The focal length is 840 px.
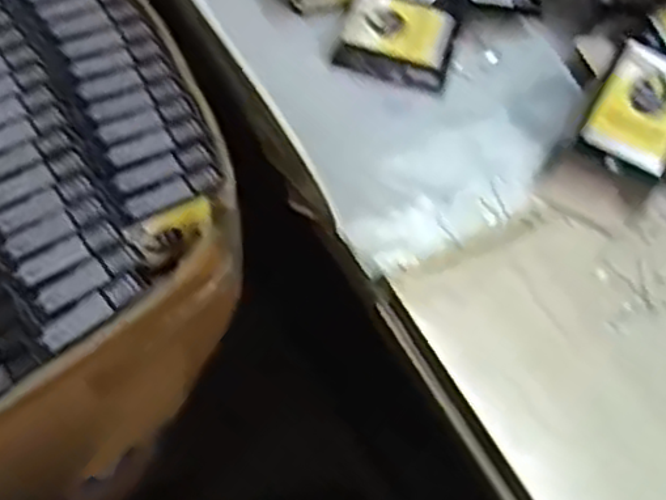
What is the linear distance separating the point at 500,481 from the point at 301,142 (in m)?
0.223

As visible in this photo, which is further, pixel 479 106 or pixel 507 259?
pixel 479 106

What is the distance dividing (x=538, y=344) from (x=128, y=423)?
12.25 inches

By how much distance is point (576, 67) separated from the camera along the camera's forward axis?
55.2 centimetres

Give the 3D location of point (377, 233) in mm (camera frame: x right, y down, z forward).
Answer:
(25, -9, 482)

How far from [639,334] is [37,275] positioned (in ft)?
1.104

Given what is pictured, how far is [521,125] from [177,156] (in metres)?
0.215

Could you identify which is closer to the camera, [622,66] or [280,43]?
[622,66]

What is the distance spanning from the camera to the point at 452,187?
1.642ft

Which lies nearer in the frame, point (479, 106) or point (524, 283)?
point (524, 283)

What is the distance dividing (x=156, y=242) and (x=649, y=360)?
293 millimetres

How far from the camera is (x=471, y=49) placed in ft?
1.794

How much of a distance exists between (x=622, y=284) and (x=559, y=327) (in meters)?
0.046

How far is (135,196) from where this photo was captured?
0.508 metres

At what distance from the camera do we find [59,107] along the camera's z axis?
0.539 metres

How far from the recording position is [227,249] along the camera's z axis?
52.5 centimetres

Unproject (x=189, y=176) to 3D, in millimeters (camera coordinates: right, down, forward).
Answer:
(-89, -46, 519)

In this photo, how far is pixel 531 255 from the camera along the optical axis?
0.482 m

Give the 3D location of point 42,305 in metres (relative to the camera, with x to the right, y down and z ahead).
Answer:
(-0.163, 0.031, 0.466)

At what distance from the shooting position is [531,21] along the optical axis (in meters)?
0.558

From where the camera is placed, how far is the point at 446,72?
1.759 ft
